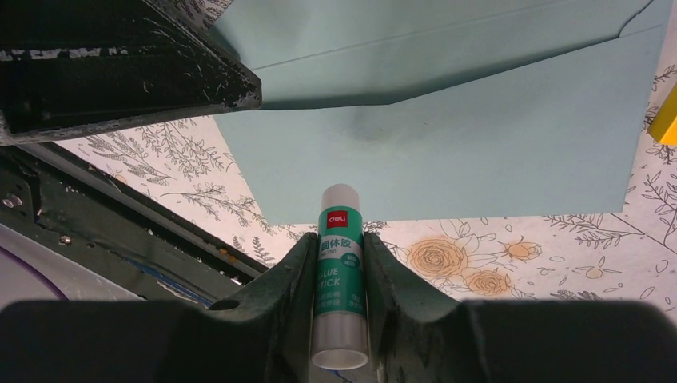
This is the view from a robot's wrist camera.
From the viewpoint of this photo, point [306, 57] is 180 mm away.
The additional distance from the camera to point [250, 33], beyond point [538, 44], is 29 mm.
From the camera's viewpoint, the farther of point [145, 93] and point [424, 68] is point [424, 68].
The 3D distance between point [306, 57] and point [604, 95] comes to 143 mm.
